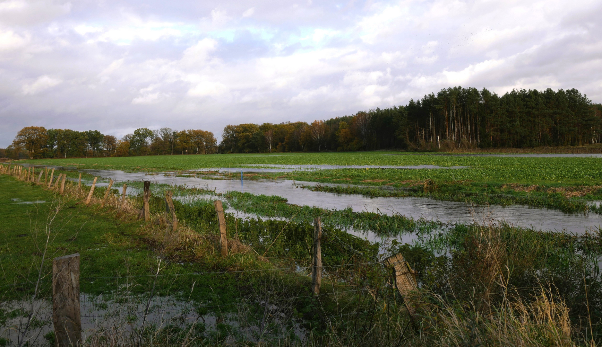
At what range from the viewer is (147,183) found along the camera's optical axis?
42.4ft

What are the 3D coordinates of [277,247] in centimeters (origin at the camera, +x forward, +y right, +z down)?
(926, -63, 200)

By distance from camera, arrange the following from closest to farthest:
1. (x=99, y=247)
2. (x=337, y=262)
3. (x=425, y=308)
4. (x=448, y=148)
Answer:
(x=425, y=308) < (x=337, y=262) < (x=99, y=247) < (x=448, y=148)

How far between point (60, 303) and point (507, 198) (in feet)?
58.2

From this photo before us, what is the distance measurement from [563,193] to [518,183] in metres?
3.81

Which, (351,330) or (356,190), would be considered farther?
(356,190)

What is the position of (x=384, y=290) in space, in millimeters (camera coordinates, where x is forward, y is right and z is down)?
(5496, 1340, 1867)

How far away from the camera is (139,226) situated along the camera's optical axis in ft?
40.6

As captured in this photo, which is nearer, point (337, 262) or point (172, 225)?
point (337, 262)

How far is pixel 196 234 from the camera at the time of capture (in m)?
9.90

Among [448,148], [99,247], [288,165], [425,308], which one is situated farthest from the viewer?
[448,148]

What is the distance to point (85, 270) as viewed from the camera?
7.85 metres

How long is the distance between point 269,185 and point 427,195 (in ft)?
39.8

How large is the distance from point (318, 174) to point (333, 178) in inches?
160

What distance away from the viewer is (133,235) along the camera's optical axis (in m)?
11.3

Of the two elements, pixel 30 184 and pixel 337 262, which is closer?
pixel 337 262

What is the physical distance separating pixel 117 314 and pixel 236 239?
3.60 meters

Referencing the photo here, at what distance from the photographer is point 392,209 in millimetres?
15227

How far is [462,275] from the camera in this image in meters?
5.95

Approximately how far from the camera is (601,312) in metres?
5.04

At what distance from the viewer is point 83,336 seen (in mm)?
4926

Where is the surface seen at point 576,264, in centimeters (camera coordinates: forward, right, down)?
(649, 519, 171)

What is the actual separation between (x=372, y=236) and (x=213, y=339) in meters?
6.96
